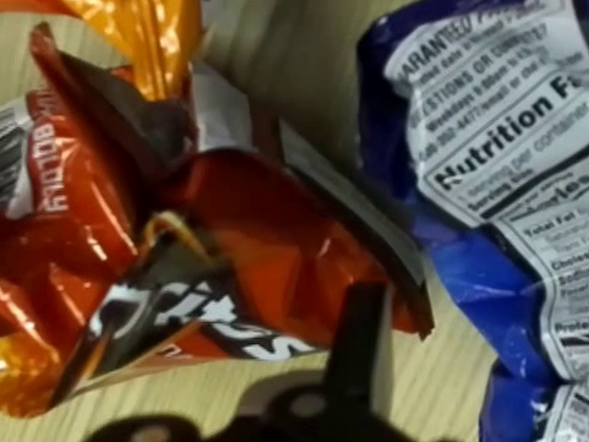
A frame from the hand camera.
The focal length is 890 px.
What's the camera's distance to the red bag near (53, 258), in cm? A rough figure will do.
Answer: Estimated at 23 cm.
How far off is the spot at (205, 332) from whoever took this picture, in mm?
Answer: About 226 mm from the camera.
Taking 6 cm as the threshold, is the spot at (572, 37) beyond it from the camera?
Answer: yes
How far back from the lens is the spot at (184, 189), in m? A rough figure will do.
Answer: Roughly 0.19 m.
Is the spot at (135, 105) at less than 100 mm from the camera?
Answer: no
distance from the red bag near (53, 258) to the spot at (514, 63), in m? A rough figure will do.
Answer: About 0.12 m, straight-line.
